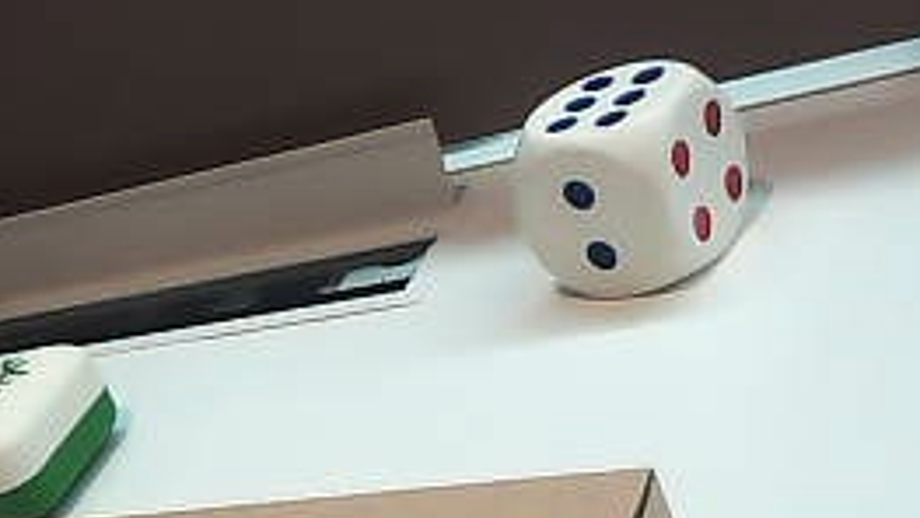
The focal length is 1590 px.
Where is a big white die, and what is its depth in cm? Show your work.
Location: (634, 176)
Endpoints: (517, 218), (746, 142)
Apparent size = sqrt((746 - 517)**2 + (218 - 142)**2) = 241 px
Physical size ~ 11.0 cm
Distance = focal length * physical size / apparent size = 1590 * 11.0 / 241 = 72.6 cm
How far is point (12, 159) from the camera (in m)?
1.04
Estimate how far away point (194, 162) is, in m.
0.99
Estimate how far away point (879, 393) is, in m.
0.60
